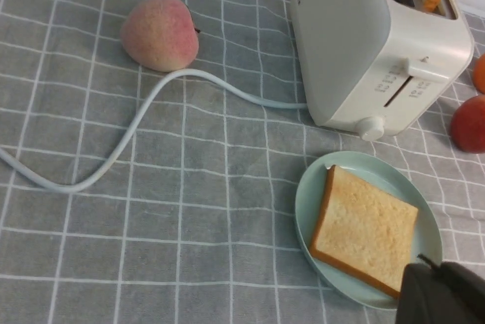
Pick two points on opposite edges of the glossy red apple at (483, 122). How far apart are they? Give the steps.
Real span ≈ 7.7 cm
Edge pixels: (483, 95), (483, 152)
Span in the image = 152 - 95 = 57 px
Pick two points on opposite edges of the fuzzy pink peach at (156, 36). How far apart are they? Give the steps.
Real span ≈ 7.3 cm
Edge pixels: (123, 46), (194, 25)
Span in the image = sqrt((194 - 123)^2 + (46 - 25)^2) = 74 px
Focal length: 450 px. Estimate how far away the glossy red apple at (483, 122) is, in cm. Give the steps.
Depth = focal length * real span / span in the image = 450 * 7.7 / 57 = 60.8 cm
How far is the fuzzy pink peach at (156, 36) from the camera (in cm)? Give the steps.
Depth = focal length * real span / span in the image = 450 * 7.3 / 74 = 44.4 cm
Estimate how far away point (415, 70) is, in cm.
43.6
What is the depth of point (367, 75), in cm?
43.5
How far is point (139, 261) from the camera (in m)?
0.378
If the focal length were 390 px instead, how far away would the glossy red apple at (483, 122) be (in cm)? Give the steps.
Depth = focal length * real span / span in the image = 390 * 7.7 / 57 = 52.7 cm
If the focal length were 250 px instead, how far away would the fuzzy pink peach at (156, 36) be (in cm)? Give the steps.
Depth = focal length * real span / span in the image = 250 * 7.3 / 74 = 24.7 cm
